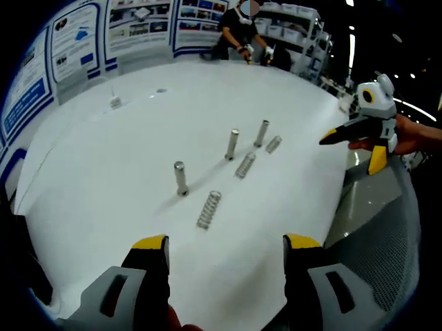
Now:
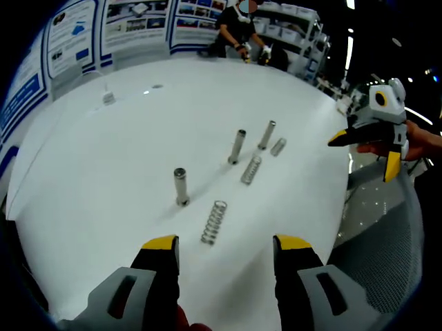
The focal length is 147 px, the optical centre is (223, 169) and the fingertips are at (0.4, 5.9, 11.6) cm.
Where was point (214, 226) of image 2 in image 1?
[209, 213]
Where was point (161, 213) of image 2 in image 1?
[163, 202]
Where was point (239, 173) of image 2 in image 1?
[234, 168]
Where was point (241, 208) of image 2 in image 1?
[235, 199]
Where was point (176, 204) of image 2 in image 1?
[177, 194]
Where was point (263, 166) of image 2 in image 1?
[257, 162]
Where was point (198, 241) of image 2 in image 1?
[194, 225]
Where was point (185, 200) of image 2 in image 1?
[185, 190]
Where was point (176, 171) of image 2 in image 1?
[176, 164]
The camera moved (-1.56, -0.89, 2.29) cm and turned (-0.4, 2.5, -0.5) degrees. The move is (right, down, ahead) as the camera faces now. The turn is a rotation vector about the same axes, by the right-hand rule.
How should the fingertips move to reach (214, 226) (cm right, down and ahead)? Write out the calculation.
In image 1: (209, 213)
Lens distortion: too large to triangulate
Estimated depth ≈ 15.9 cm
Right of the camera ≈ -1.0 cm
Down from the camera ≈ 6.7 cm
From the fingertips = (right, down, depth) - fingertips = (-1.0, 6.7, 15.9) - (0.4, 5.9, 11.6) = (-1.4, 0.8, 4.3) cm
If I closed now, would that point be between the fingertips? no
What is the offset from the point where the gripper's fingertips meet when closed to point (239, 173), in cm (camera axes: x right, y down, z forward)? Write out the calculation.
In image 1: (234, 168)
Lens distortion: small
Without the rotation = (234, 168) rotated by (0.4, -2.5, 0.5) degrees = (228, 167)
Parallax in x = 228 - 239 = -11 px
Pixels from centre = 228 - 223 = 5 px
Depth = (focal length × move right - pixels from centre × move ahead) / parallax = (147 × (-1.56) - 5 × 2.29) / (-11) = (-229.32 - 11.45) / (-11) = -240.77 / (-11) = 21.9 cm
Right of the camera = (x - centre x) × depth / focal length = (239 - 223) × 21.9 / 147 = 2.4 cm
Down from the camera = (y - centre y) × depth / focal length = (173 - 169) × 21.9 / 147 = 0.6 cm
From the fingertips = (right, down, depth) - fingertips = (2.4, 0.6, 21.9) - (0.4, 5.9, 11.6) = (2.0, -5.3, 10.3) cm
If I closed now, would that point be between the fingertips? no
